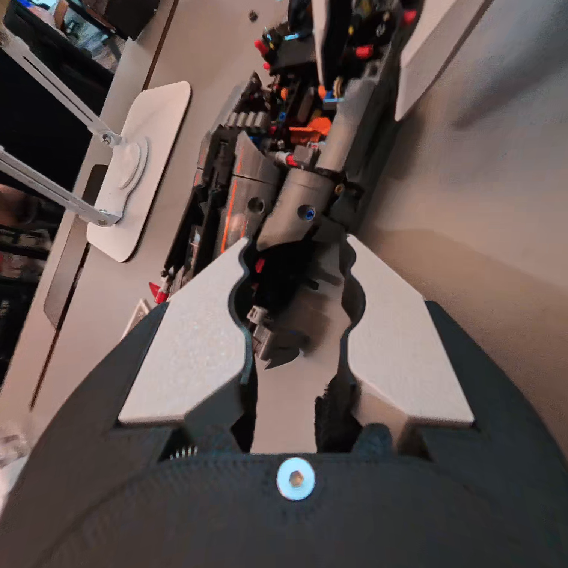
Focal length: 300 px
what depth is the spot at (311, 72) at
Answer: about 0.170m
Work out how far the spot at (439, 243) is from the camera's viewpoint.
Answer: about 0.145m
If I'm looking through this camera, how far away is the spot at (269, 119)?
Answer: about 0.162m
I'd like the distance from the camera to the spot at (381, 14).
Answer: about 0.141m
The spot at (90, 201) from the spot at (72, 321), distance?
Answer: about 0.188m
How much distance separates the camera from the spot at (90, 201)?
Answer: about 0.481m
